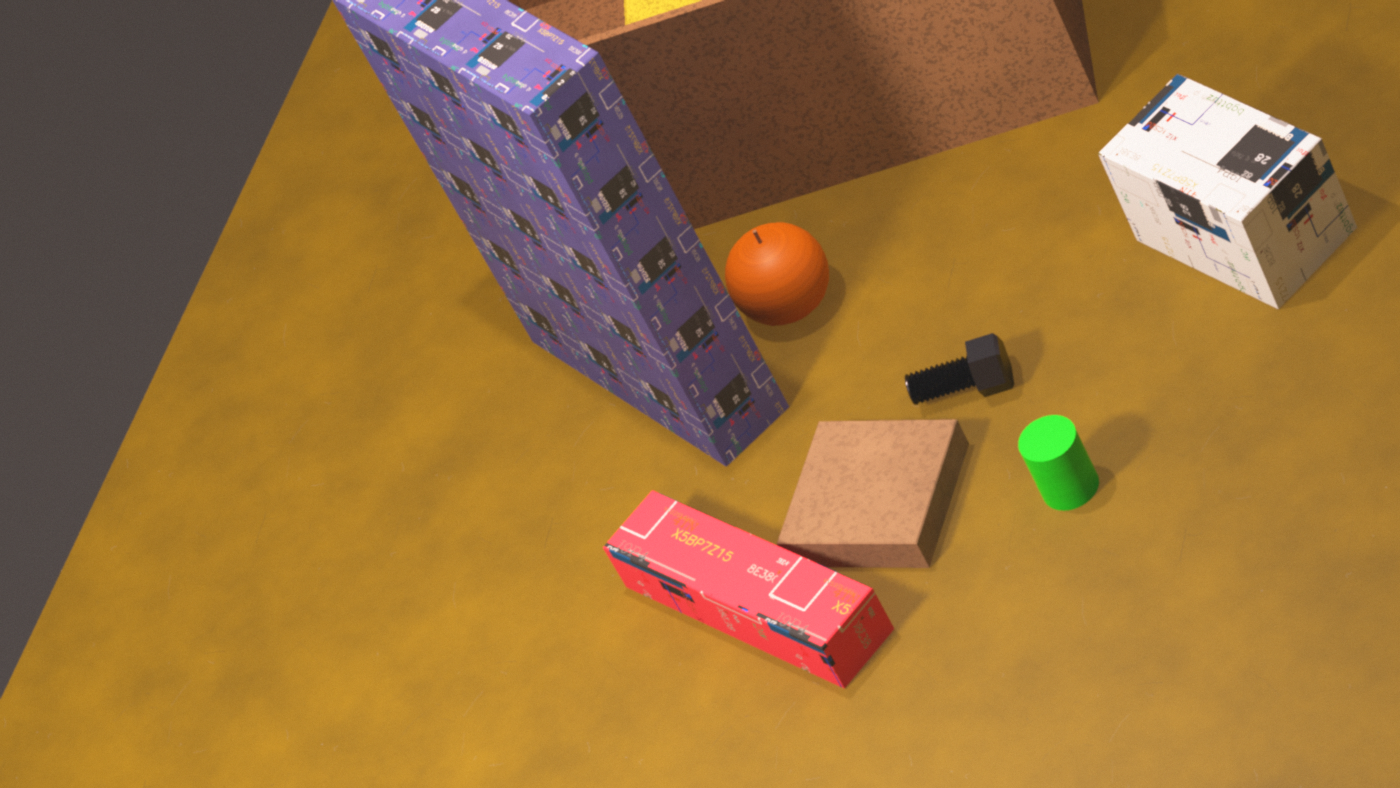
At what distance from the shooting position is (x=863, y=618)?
279.8 cm

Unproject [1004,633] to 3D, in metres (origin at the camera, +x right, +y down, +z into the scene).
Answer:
(0.171, 0.135, 2.790)

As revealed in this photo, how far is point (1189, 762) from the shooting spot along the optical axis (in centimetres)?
268.0

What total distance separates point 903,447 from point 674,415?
157 millimetres

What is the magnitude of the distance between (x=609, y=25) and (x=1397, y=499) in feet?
2.44

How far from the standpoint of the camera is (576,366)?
3053mm

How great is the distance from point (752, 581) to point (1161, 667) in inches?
9.83

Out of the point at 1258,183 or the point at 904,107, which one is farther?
the point at 904,107

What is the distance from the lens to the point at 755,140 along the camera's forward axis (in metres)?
3.05

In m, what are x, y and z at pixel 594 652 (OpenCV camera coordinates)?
(-0.062, 0.151, 2.897)

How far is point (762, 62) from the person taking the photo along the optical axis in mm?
3008

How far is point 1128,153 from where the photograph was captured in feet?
9.49

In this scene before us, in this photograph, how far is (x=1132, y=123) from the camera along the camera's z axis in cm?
290.8

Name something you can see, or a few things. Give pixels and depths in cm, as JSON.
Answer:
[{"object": "bolt", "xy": [965, 372], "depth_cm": 290.7}]

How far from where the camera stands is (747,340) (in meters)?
2.92

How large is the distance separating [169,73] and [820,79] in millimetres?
1640
